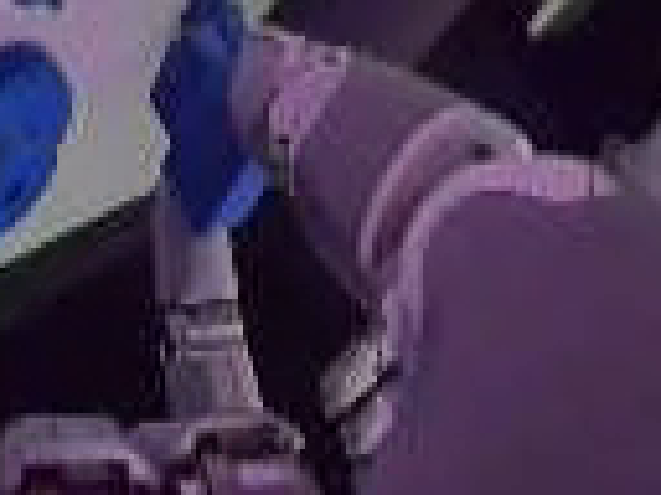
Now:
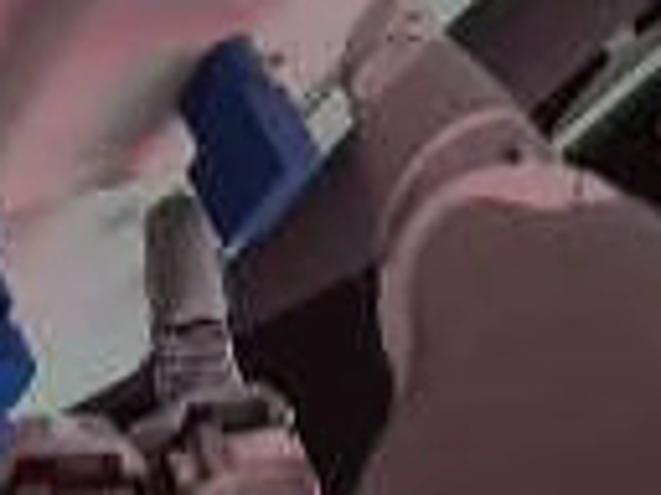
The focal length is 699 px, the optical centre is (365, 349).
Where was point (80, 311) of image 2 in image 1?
[109, 75]
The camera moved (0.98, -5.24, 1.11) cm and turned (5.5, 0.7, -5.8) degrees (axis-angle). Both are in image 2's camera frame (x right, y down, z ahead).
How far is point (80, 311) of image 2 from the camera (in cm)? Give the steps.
In image 1: (109, 75)
Lens distortion: too large to triangulate
Estimated depth: about 21.7 cm
